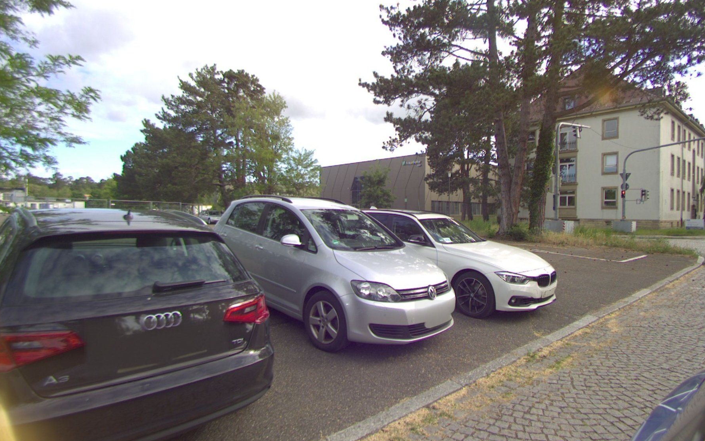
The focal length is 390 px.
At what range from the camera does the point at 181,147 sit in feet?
146

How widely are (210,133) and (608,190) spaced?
1769 inches

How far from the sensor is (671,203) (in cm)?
3884

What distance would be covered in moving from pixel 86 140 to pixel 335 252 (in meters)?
10.8

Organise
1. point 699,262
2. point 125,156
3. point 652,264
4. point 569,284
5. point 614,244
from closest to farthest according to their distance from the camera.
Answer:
1. point 569,284
2. point 652,264
3. point 699,262
4. point 614,244
5. point 125,156

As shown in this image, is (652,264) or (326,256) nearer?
(326,256)

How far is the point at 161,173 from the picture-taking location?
1678 inches

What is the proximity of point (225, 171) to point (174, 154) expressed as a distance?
263 inches

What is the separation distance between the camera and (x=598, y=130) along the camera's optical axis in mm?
40731

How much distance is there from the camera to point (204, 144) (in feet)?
142

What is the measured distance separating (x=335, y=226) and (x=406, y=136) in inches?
535

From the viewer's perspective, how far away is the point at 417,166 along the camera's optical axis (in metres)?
59.7

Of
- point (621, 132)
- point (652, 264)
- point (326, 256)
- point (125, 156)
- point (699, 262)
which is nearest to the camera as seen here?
point (326, 256)

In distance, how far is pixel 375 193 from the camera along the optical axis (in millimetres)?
46800

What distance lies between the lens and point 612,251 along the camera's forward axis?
1433cm

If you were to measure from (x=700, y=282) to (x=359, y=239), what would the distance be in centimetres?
881

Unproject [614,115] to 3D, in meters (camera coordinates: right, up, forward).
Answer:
(26.79, 10.32, 39.54)

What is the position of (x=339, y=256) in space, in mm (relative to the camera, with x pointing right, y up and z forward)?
(-142, -372, 4289)

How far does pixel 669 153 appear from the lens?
38082 millimetres

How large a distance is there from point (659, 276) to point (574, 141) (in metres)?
43.4

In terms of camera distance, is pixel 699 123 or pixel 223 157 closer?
pixel 223 157

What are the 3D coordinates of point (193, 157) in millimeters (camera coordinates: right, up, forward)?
(-17186, 6567, 42252)

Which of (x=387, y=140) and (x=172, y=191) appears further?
(x=172, y=191)
